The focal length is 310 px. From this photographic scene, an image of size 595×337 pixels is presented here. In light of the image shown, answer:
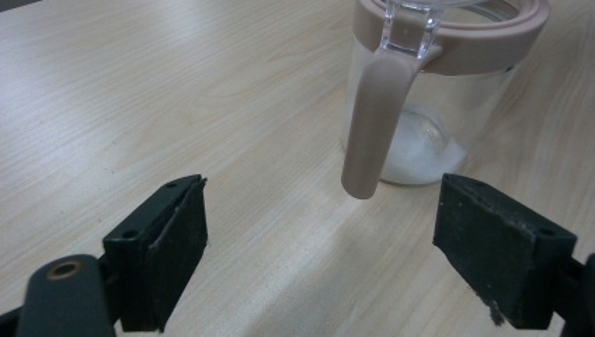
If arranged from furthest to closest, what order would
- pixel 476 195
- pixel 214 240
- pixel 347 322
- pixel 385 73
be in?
pixel 214 240, pixel 347 322, pixel 385 73, pixel 476 195

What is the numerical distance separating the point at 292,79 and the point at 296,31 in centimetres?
8.7

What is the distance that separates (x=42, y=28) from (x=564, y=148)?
49.3 centimetres

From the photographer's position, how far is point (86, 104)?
9.48 inches

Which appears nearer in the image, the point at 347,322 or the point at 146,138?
the point at 347,322

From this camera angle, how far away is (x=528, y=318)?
0.067 m

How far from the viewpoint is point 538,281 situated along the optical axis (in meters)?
0.064

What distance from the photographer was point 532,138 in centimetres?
20.8

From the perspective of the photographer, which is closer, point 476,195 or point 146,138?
point 476,195

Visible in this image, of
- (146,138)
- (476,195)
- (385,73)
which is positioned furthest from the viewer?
(146,138)

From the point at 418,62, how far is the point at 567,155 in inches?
6.38

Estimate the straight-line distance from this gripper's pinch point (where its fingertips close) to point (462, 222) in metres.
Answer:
0.047

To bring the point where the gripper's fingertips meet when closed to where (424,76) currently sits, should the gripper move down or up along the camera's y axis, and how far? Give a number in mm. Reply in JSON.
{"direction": "up", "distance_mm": 46}

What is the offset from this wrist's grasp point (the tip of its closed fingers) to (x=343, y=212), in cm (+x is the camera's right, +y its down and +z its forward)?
(1.6, 1.7, 5.9)

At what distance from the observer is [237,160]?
20.0 cm

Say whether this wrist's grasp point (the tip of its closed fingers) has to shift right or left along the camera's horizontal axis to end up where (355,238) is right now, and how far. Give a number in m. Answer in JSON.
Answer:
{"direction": "right", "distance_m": 0.021}

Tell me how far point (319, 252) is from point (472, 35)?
0.116m

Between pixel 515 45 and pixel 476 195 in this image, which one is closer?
pixel 476 195

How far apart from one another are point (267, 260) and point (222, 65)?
0.630 ft

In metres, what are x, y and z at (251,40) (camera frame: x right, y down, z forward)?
(-0.046, -0.129, 0.304)

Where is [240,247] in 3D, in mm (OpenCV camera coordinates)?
(-30, 42, 160)

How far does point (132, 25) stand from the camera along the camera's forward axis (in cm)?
33.0

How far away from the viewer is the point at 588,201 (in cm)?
17.4

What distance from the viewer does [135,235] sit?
2.54 inches

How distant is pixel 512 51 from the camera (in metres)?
0.117

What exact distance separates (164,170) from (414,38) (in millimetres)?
162

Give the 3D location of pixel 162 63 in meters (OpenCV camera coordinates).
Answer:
(-0.125, -0.096, 0.278)
